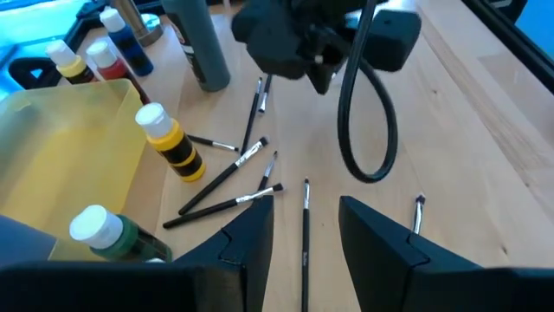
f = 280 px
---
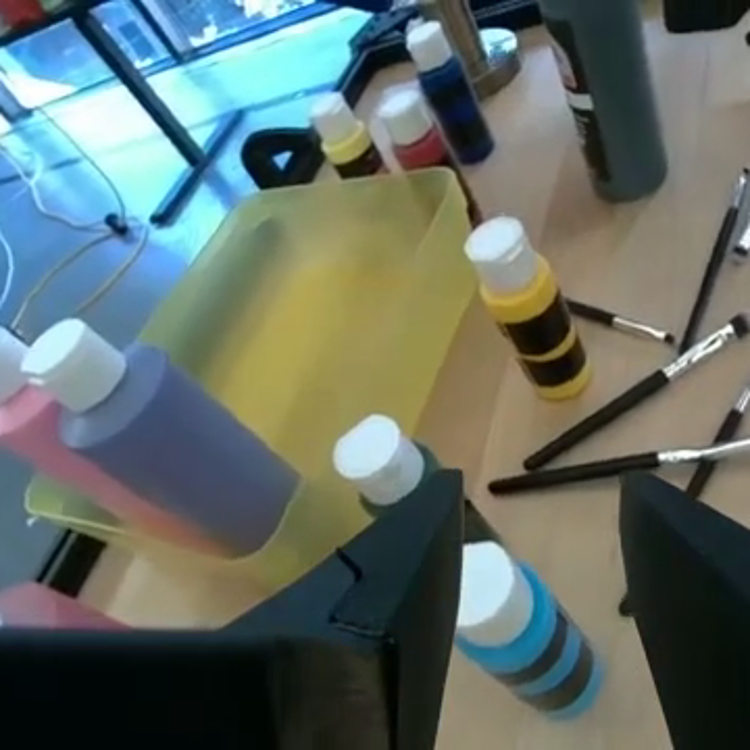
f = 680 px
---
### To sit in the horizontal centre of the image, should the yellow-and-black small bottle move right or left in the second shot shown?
left

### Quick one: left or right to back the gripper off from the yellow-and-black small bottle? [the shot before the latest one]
right

